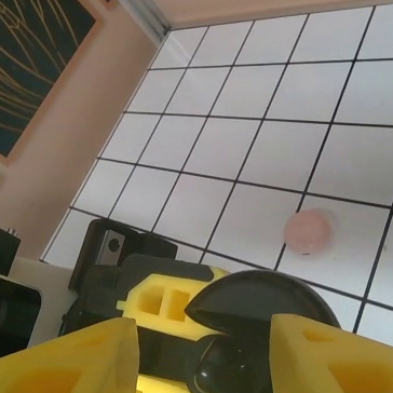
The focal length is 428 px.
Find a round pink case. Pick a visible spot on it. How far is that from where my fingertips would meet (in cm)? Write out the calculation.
Where the fingertips would meet: at (203, 337), depth ≈ 9.3 cm
Round pink case: at (310, 230), depth ≈ 45.8 cm
Ahead = object depth − fingertip depth = 45.8 − 9.3 = 36.5 cm
Right of the fingertips ≈ 12.3 cm
Down from the fingertips ≈ 1.9 cm
Total distance = √(ahead² + right² + down²) = √(36.5² + 12.3² + 1.9²) = 38.6 cm
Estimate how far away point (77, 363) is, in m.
0.070
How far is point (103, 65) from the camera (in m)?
0.822
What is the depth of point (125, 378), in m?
0.081
